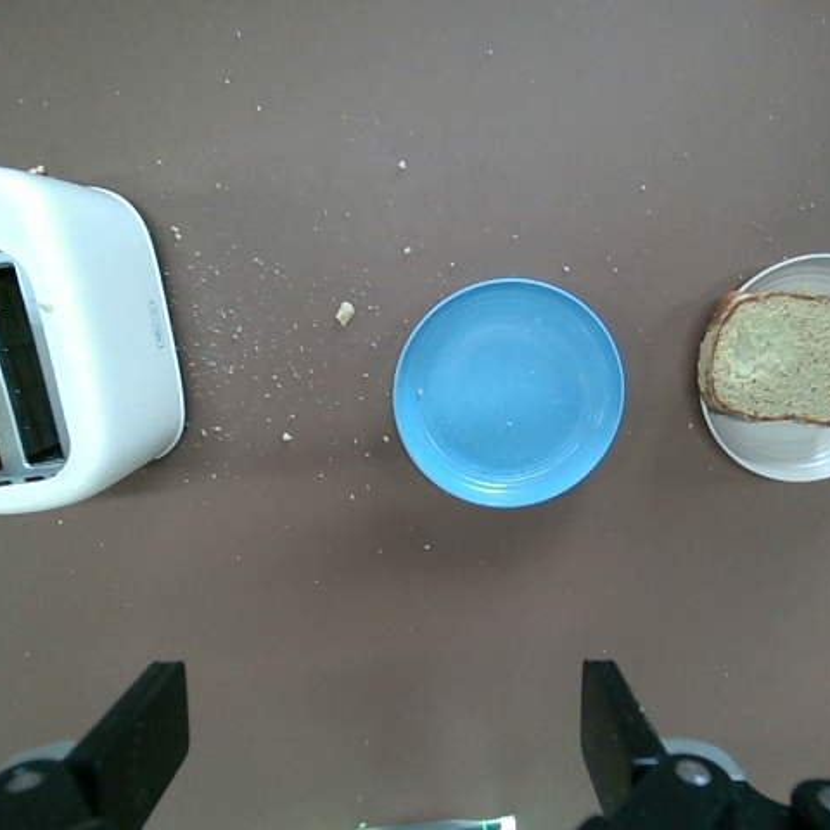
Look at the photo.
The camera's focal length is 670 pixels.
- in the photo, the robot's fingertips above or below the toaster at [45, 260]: below
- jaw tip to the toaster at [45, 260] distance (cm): 37.1
